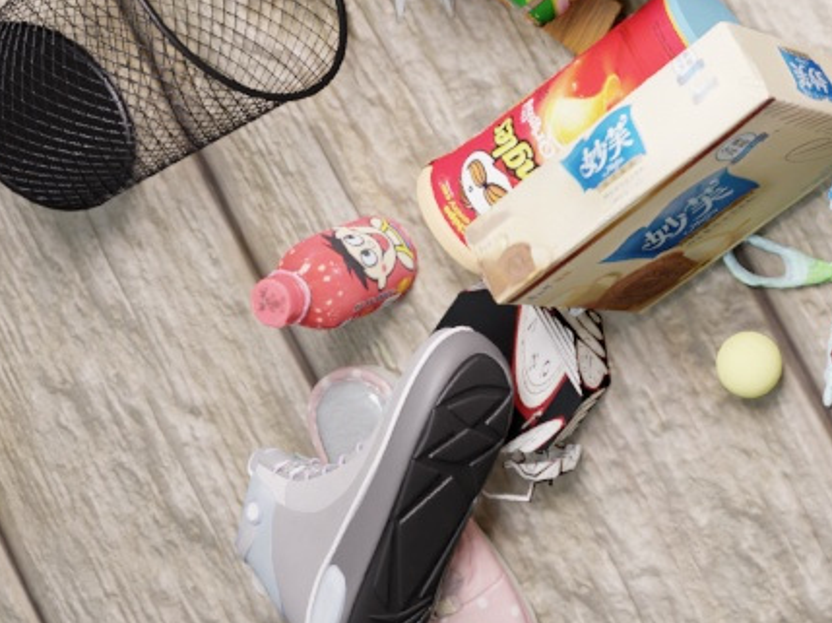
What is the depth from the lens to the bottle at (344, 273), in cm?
115.0
